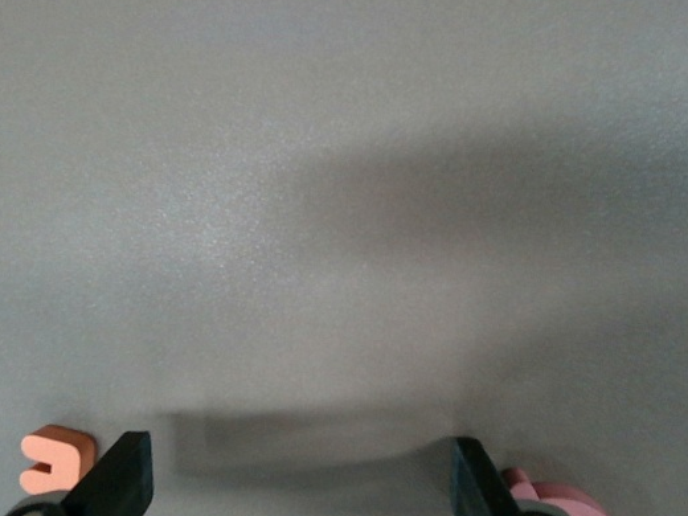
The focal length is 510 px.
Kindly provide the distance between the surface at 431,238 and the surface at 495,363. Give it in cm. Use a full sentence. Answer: The segment joining the surface at 431,238 and the surface at 495,363 has a length of 3.8 cm.
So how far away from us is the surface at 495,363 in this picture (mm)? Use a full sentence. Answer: From where the picture was taken, the surface at 495,363 is about 140 mm away.
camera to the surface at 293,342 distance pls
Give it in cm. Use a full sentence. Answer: The camera is separated from the surface at 293,342 by 14.7 cm.
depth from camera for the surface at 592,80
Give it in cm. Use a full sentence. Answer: The camera is separated from the surface at 592,80 by 13.0 cm.
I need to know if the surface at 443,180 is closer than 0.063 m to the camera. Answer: nope
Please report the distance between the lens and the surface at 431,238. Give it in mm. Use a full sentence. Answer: The surface at 431,238 appears at a camera distance of 139 mm.
